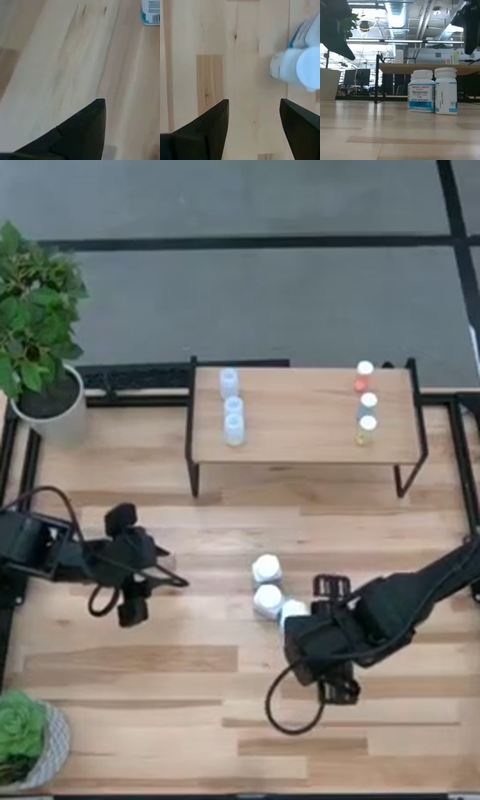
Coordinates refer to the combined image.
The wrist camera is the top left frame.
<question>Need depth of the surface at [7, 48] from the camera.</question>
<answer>It's roughly 29.3 centimeters from the lens.</answer>
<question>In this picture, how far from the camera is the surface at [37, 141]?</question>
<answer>Roughly 7.1 centimeters from the viewpoint.</answer>
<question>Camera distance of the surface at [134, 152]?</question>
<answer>Somewhere near 21.1 centimeters.</answer>
